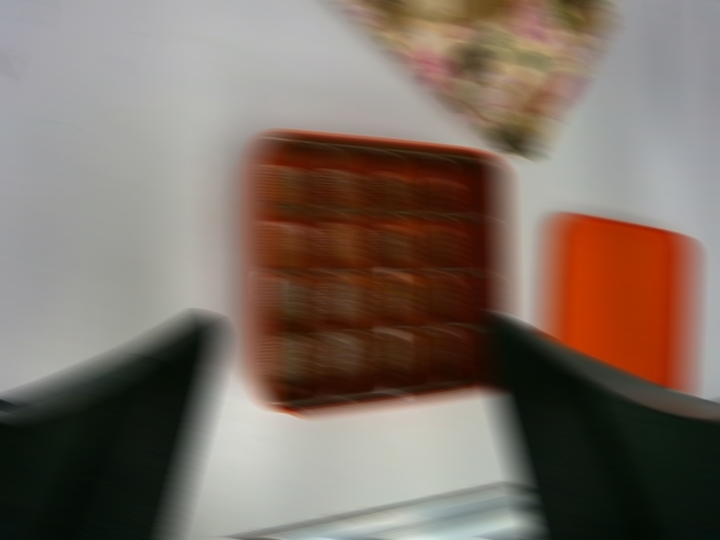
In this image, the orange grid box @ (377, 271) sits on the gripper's right.
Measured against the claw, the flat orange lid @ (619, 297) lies right.
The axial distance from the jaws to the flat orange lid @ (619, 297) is 18.2 cm.
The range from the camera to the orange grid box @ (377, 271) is 33.7 cm.
